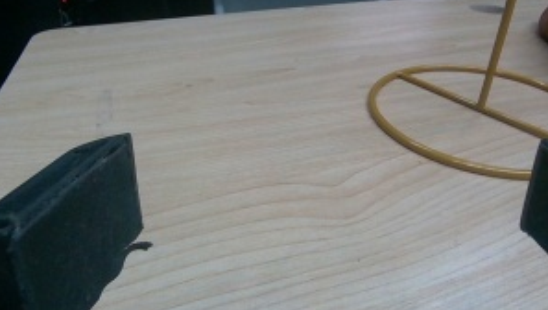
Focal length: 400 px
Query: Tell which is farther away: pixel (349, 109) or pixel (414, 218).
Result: pixel (349, 109)
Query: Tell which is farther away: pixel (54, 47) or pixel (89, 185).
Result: pixel (54, 47)
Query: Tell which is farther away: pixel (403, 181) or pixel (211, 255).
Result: pixel (403, 181)
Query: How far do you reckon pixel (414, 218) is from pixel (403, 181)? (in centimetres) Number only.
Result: 2.9
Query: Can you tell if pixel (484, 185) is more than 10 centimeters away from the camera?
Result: Yes.
